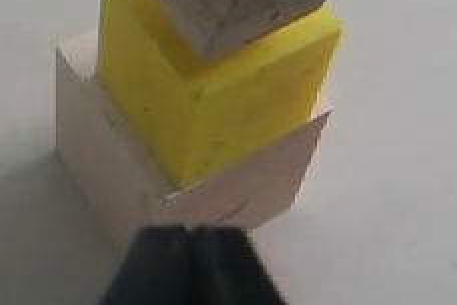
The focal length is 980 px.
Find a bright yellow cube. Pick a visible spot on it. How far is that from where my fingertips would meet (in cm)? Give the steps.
Where the fingertips would meet: at (202, 300), depth ≈ 12.0 cm
Bright yellow cube: at (203, 113), depth ≈ 31.9 cm
Forward = object depth − fingertip depth = 31.9 − 12.0 = 19.9 cm
Right of the fingertips ≈ 0.3 cm
Down from the fingertips ≈ -0.7 cm
Straight-line distance = √(forward² + right² + down²) = √(19.9² + 0.3² + (-0.7)²) = 19.9 cm
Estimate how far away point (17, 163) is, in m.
0.444
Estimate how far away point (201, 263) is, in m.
0.104
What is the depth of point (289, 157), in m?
0.395
